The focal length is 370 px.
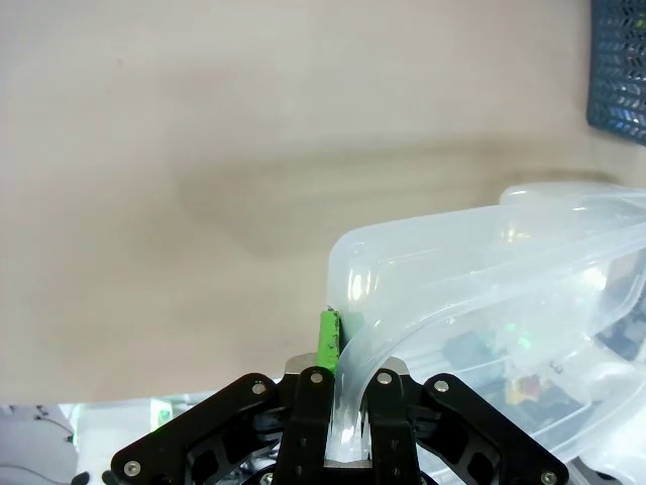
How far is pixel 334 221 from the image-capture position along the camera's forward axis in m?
0.338

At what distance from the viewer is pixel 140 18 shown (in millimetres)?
217

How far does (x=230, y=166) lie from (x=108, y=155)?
0.340 feet

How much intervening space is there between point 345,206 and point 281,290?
101 millimetres

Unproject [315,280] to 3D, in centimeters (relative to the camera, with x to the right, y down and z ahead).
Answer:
(-0.7, 3.2, 35.7)

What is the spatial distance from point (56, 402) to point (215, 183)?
1.088 ft

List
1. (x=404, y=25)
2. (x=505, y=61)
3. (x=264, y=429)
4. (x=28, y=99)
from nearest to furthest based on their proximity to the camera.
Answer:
(x=264, y=429) < (x=28, y=99) < (x=404, y=25) < (x=505, y=61)

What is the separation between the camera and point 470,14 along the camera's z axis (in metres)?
0.287

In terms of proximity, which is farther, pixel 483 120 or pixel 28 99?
pixel 483 120

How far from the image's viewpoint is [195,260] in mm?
312

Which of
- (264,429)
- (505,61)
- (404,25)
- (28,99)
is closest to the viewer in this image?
(264,429)

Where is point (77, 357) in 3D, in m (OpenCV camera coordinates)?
(-0.259, 0.115, 0.313)

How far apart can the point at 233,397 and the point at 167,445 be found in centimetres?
2.5

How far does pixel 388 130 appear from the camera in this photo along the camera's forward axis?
0.315 metres

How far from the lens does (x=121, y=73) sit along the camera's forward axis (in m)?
0.231

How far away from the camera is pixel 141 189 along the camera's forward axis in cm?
27.3

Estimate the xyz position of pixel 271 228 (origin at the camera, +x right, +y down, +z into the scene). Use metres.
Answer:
(-0.046, -0.017, 0.322)

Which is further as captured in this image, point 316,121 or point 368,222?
point 368,222

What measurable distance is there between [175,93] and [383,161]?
0.624ft

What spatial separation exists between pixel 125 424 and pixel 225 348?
0.838 ft

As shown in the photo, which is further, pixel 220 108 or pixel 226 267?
pixel 226 267

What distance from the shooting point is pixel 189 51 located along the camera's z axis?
0.241 m

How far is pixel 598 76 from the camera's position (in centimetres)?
33.4
